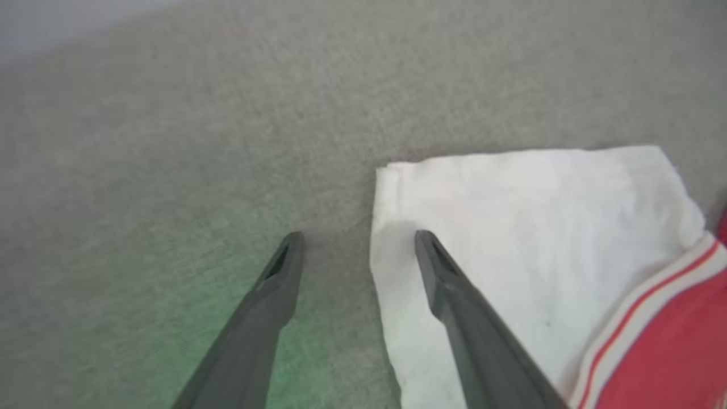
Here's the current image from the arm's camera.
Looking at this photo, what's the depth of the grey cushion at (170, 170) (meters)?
0.13m
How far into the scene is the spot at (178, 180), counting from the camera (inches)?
5in
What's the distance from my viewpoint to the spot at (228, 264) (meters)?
0.12m
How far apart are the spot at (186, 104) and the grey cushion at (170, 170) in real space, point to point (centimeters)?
3cm
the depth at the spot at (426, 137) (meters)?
0.15m
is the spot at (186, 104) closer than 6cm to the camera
no
